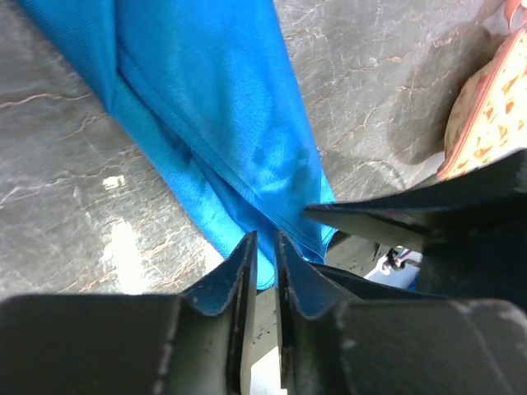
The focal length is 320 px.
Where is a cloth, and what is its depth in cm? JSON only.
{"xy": [194, 76], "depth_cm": 13.3}
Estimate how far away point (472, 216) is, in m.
0.140
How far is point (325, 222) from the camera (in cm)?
20.4
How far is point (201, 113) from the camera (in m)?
0.143
